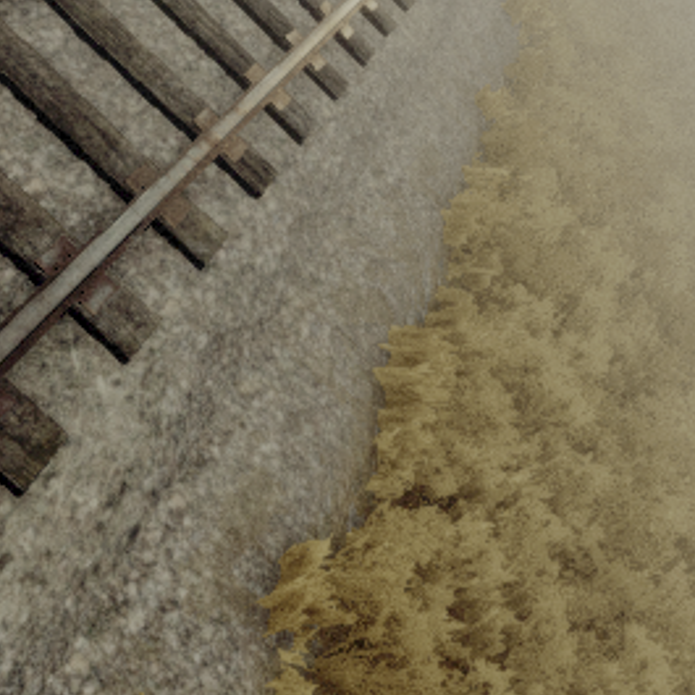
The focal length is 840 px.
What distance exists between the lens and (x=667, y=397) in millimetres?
9775

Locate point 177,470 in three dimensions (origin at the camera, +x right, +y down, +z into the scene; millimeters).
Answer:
(-889, 638, 4186)

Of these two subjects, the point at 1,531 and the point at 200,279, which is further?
the point at 200,279

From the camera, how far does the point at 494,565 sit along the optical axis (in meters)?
5.79

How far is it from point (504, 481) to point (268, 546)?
290cm

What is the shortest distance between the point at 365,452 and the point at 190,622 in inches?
82.1

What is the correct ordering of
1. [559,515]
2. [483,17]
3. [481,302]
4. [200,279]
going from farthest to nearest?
[483,17] > [481,302] > [559,515] > [200,279]

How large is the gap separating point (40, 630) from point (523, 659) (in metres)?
3.82

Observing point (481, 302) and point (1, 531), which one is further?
point (481, 302)

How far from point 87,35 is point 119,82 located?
35 cm

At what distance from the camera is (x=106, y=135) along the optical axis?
4879 mm

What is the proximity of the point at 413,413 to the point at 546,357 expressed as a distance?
2.49 meters

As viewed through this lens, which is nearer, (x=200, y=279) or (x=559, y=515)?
(x=200, y=279)

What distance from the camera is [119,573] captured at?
3.66 m

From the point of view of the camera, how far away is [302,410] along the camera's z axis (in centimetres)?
514

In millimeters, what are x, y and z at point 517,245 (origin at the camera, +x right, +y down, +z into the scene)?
(1595, -976, 8632)

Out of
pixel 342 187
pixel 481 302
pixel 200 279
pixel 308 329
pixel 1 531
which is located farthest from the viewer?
pixel 481 302

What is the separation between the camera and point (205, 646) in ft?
12.4

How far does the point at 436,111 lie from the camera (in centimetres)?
919

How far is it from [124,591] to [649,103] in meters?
15.4

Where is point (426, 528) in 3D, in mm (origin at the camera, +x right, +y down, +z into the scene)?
(468, 1177, 5484)

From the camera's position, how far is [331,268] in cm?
621

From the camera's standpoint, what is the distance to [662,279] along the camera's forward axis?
11432 mm
